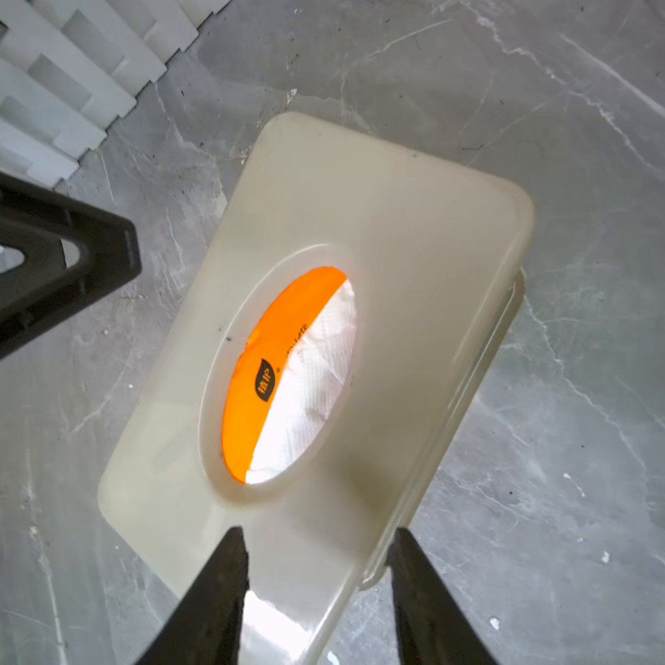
**Question:** The gripper must shift which way to line up with the orange pack at (256, 368), left or right?
**Answer:** Left, I think.

**Question:** distance camera the orange pack at (256, 368)
No need to be exact.
**Answer:** Estimated at 15 cm.

